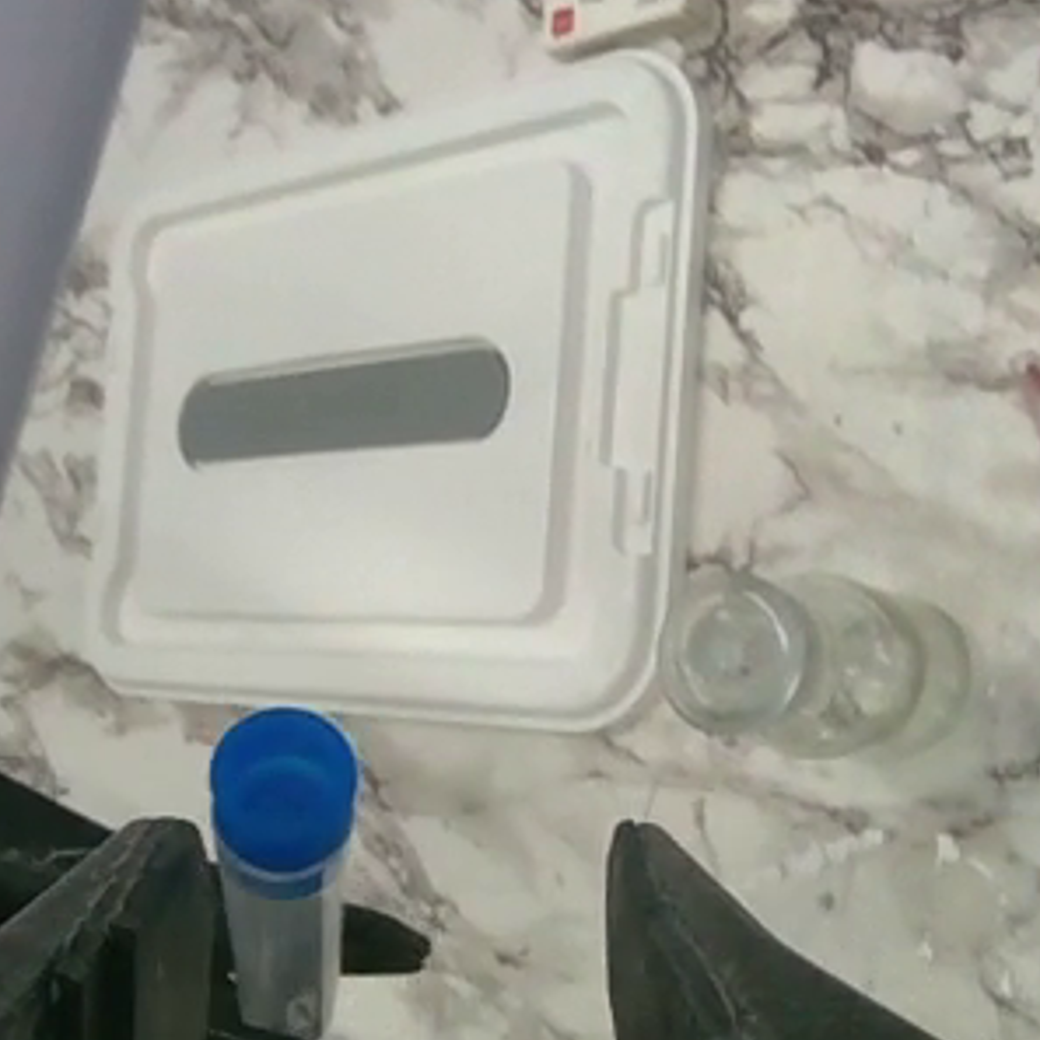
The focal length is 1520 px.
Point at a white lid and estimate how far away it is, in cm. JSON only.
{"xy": [400, 334], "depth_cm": 53.4}
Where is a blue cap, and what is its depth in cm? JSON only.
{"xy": [288, 754], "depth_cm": 13.3}
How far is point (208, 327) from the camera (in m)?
0.609
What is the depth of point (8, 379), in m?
0.755
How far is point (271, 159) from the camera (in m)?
0.594
